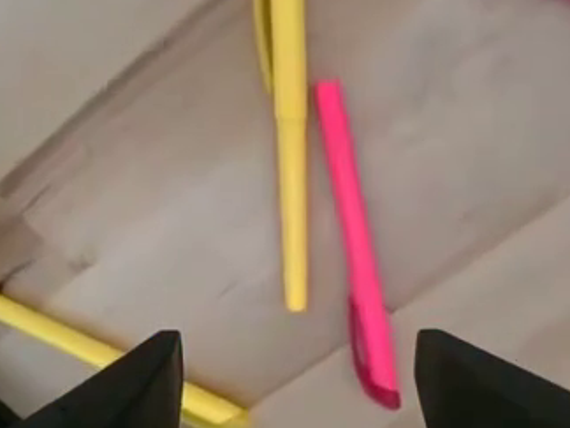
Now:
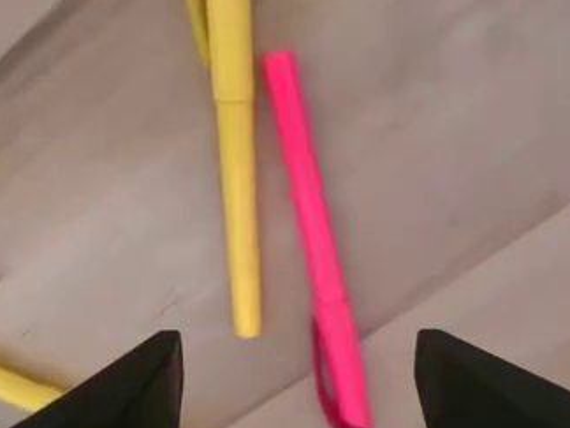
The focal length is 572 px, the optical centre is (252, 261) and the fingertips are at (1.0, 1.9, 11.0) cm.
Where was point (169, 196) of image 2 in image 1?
[235, 194]
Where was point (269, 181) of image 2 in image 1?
[316, 183]
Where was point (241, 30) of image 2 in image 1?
[299, 64]
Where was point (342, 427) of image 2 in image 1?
[373, 390]
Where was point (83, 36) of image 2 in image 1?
[173, 67]
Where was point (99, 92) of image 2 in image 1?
[182, 111]
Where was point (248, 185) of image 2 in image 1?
[301, 188]
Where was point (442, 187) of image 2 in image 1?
[455, 188]
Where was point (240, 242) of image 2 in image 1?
[292, 234]
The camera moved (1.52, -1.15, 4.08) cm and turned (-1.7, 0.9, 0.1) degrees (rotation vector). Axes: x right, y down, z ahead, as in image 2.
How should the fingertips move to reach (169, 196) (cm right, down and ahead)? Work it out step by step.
In image 1: (235, 194)
Lens distortion: small
With the camera's turn undone = (235, 194) rotated by (1.7, -0.9, -0.1) degrees = (226, 177)
Shift in x = 226 - 169 = 57 px
Pixels from centre = 226 - 252 = -26 px
Depth = (focal length * move right - pixels from centre * move ahead) / shift = (572 * 1.52 - (-26) * 4.08) / 57 = (869.44 - (-106.08)) / 57 = 975.52 / 57 = 17.1 cm
Right of the camera = (x - centre x) * depth / focal length = (169 - 252) * 17.1 / 572 = -2.5 cm
Down from the camera = (y - centre y) * depth / focal length = (196 - 261) * 17.1 / 572 = -1.9 cm
From the fingertips = (right, down, depth) - fingertips = (-2.5, -1.9, 17.1) - (1.0, 1.9, 11.0) = (-3.5, -3.8, 6.1) cm
Would closing now pinch that exact spot? no
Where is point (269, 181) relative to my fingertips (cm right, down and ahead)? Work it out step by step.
In image 1: (316, 183)
Lens distortion: small
With the camera's turn undone = (316, 183) rotated by (1.7, -0.9, -0.1) degrees = (307, 166)
Shift in x = 307 - 269 = 38 px
Pixels from centre = 307 - 252 = 55 px
Depth = (focal length * move right - pixels from centre * move ahead) / shift = (572 * 1.52 - 55 * 4.08) / 38 = (869.44 - 224.4) / 38 = 645.04 / 38 = 17.0 cm
Right of the camera = (x - centre x) * depth / focal length = (269 - 252) * 17.0 / 572 = 0.5 cm
Down from the camera = (y - centre y) * depth / focal length = (181 - 261) * 17.0 / 572 = -2.4 cm
From the fingertips = (right, down, depth) - fingertips = (0.5, -2.4, 17.0) - (1.0, 1.9, 11.0) = (-0.5, -4.3, 6.0) cm
Would closing now pinch that exact spot? no
